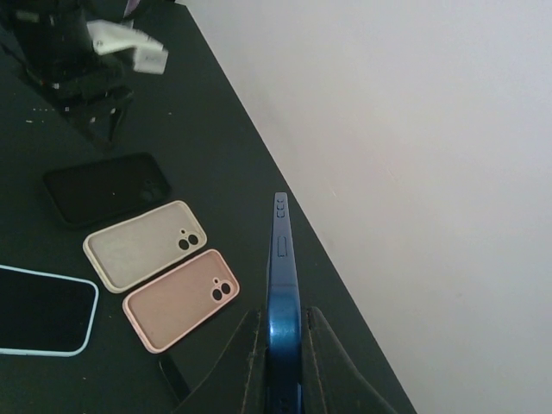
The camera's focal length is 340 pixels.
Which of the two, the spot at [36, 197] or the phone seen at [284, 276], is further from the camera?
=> spot at [36, 197]
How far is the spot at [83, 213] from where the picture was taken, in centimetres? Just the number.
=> 39.3
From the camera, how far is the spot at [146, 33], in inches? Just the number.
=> 23.8
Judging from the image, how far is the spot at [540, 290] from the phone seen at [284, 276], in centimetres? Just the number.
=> 52.1
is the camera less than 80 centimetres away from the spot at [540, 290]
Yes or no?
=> Yes
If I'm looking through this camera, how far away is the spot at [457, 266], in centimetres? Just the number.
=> 51.5
